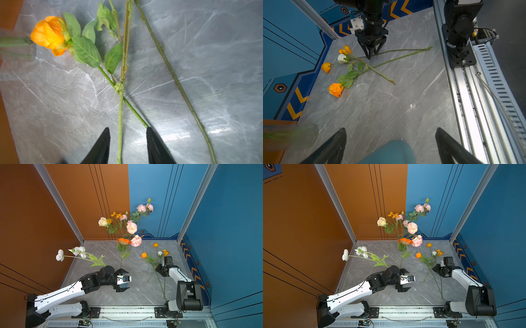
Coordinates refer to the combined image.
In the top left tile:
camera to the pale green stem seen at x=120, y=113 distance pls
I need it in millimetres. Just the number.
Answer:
157
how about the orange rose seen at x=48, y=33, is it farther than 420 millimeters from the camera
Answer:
no
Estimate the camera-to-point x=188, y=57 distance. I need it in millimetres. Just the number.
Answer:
114
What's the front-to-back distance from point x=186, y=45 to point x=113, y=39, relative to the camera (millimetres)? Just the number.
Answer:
47
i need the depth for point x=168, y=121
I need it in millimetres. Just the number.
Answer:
131
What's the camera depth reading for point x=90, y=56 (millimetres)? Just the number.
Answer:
159
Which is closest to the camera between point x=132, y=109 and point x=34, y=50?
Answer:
point x=132, y=109
